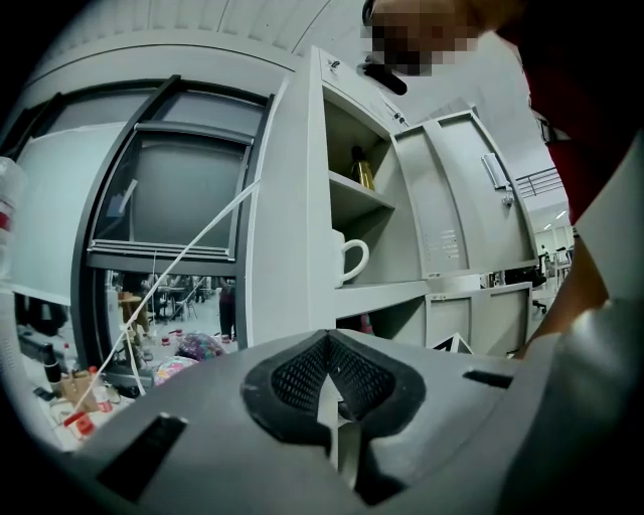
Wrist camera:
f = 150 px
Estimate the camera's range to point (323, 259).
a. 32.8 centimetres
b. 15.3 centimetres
b.

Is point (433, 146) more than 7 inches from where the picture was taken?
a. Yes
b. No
a.

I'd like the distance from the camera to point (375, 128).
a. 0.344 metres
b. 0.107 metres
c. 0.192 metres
a.

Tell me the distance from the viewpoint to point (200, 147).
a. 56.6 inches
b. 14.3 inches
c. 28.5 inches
c.

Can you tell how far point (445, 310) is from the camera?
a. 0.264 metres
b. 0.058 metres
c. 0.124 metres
a.

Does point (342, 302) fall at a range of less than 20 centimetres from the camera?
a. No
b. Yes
b.

